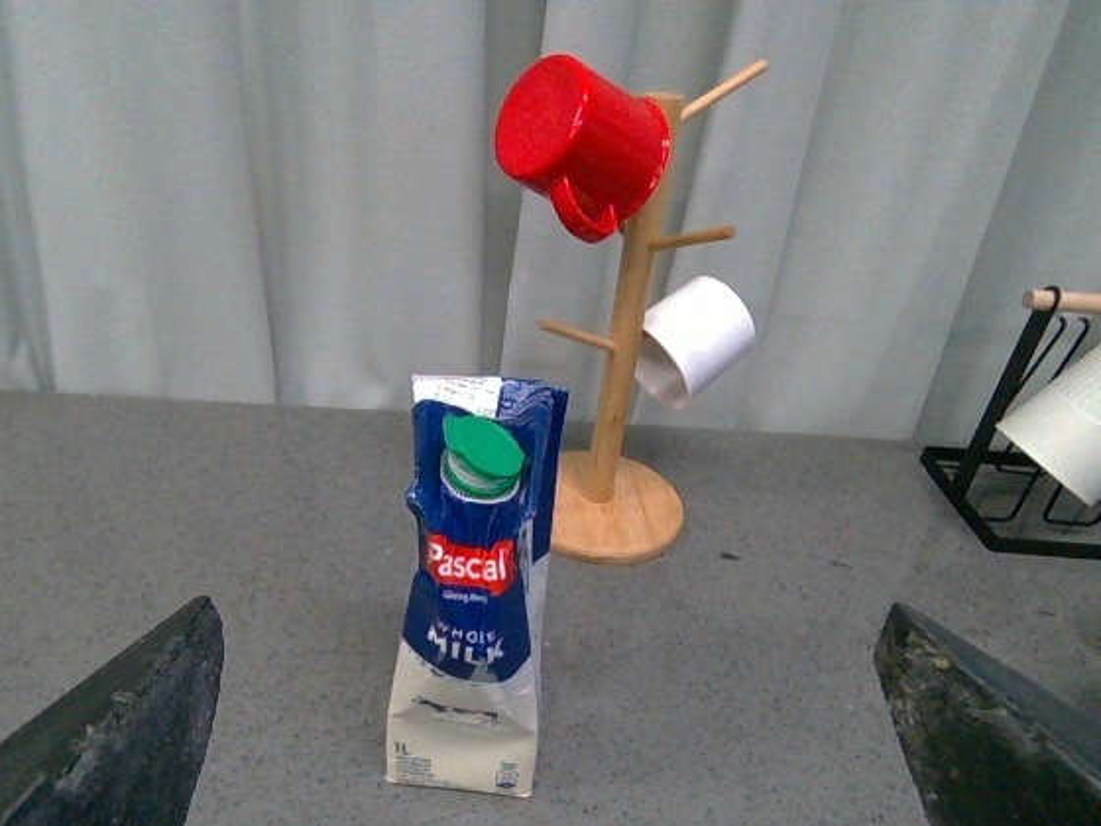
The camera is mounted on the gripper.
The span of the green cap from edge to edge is 3.1 centimetres.
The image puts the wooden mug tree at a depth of 58.4 centimetres.
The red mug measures 6.4 centimetres across.
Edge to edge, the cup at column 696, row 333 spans 6.2 centimetres.
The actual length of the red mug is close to 9.1 centimetres.
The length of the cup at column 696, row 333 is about 8.8 centimetres.
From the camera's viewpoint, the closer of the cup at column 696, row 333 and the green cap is the green cap.
